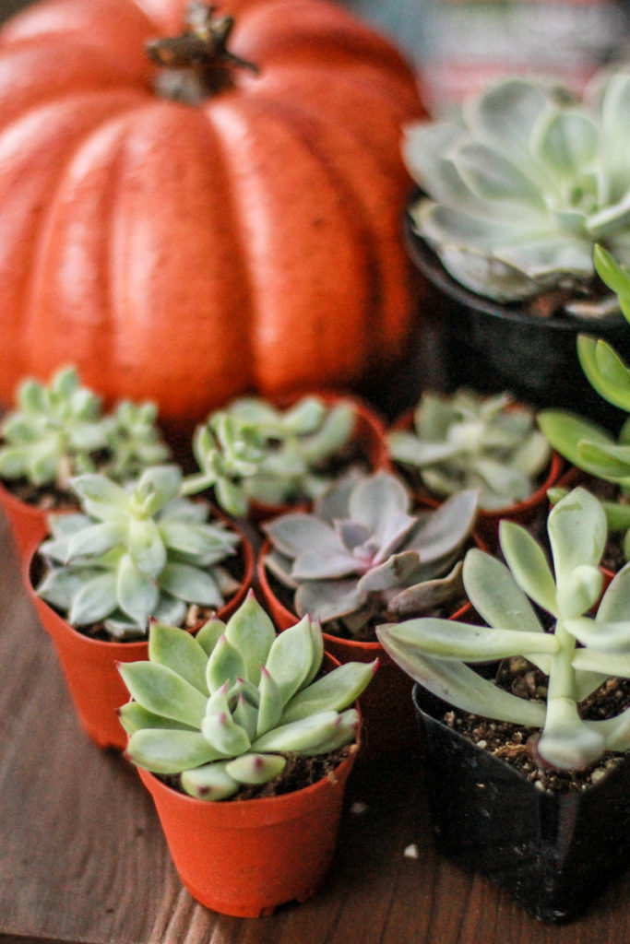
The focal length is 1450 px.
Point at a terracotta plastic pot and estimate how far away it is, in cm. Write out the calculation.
Pixel: (103, 660)
Edges: (69, 689), (252, 554)
Span in the image = sqrt((252 - 69)**2 + (689 - 554)**2) = 227 px
Physical span ~ 6.6 cm
Depth = focal length * physical span / span in the image = 1450 * 6.6 / 227 = 42.2 cm
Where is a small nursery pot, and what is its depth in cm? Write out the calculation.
Pixel: (253, 841)
Edges: (173, 862), (340, 819)
Span in the image = sqrt((340 - 173)**2 + (862 - 819)**2) = 172 px
Physical span ~ 4.5 cm
Depth = focal length * physical span / span in the image = 1450 * 4.5 / 172 = 37.9 cm
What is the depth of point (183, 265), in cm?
50.2
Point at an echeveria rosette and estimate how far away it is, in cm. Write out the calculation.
Pixel: (236, 702)
Edges: (121, 719), (370, 678)
Span in the image = sqrt((370 - 121)**2 + (719 - 678)**2) = 252 px
Physical span ~ 6.5 cm
Depth = focal length * physical span / span in the image = 1450 * 6.5 / 252 = 37.4 cm
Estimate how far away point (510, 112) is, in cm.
50.3
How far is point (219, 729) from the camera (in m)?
0.354
